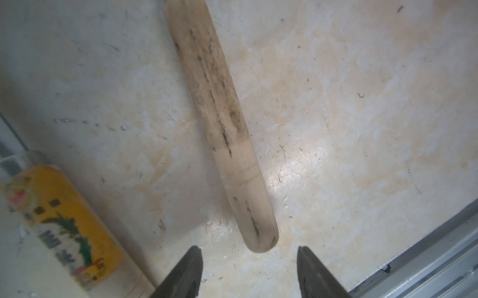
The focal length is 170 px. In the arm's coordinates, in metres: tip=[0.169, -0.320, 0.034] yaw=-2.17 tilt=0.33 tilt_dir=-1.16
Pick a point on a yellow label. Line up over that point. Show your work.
Yellow label: at (64, 224)
Spot straight below the gripper: (239, 230)
Offset right in the image ≈ -0.087 m
Offset up in the image ≈ 0.023 m
Image right, in the arm's axes = (cos(yaw), sin(yaw)) = (cos(-2.17), sin(-2.17)) = (-0.564, -0.826)
Image up, in the arm's axes = (-sin(yaw), cos(yaw)) = (0.826, -0.564)
Move = offset right × image right + offset up × image up = -0.087 × (-0.564, -0.826) + 0.023 × (0.826, -0.564) = (0.068, 0.059) m
Target = tip + move = (0.169, -0.320) + (0.068, 0.059) = (0.237, -0.261) m
Distance to move = √(0.068² + 0.059²) = 0.090 m
Already lined up (within 0.02 m)? 0.090 ≥ 0.02, so no
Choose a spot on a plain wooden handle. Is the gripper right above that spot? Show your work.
Plain wooden handle: at (220, 115)
Spot straight below the gripper: (239, 230)
Offset right in the image ≈ -0.011 m
Offset up in the image ≈ 0.071 m
Image right, in the arm's axes = (cos(yaw), sin(yaw)) = (cos(-2.17), sin(-2.17)) = (-0.564, -0.826)
Image up, in the arm's axes = (-sin(yaw), cos(yaw)) = (0.826, -0.564)
Move = offset right × image right + offset up × image up = -0.011 × (-0.564, -0.826) + 0.071 × (0.826, -0.564) = (0.065, -0.031) m
Target = tip + move = (0.169, -0.320) + (0.065, -0.031) = (0.234, -0.351) m
Distance to move = √(0.065² + (-0.031)²) = 0.072 m
Lined up (within 0.02 m)? 0.072 ≥ 0.02, so no
